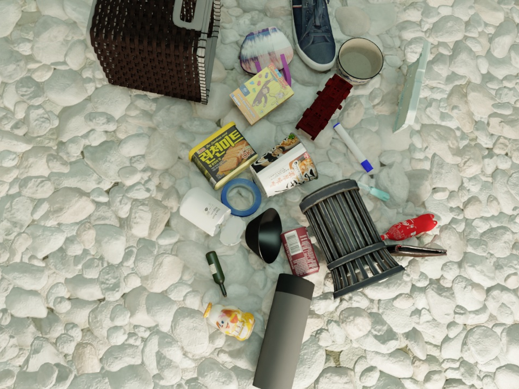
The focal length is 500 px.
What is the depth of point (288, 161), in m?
1.081
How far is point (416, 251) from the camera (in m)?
1.113
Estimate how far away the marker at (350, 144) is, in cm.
121.9
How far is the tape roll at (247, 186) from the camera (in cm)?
116.1
